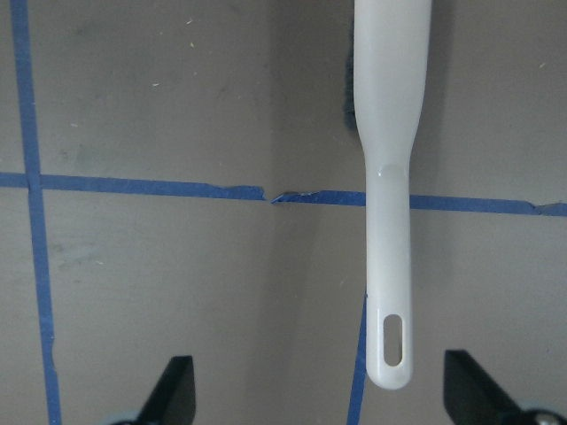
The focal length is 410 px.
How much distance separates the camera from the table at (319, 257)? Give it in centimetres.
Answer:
About 29.5 cm.
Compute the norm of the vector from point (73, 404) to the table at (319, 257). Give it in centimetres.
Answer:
22.5 cm or so.
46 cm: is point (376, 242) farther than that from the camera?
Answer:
no
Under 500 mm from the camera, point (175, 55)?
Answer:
yes
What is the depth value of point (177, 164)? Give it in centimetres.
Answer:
It's about 27.3 cm away.
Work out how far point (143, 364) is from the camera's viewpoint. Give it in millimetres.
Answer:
Point (143, 364) sits about 313 mm away.
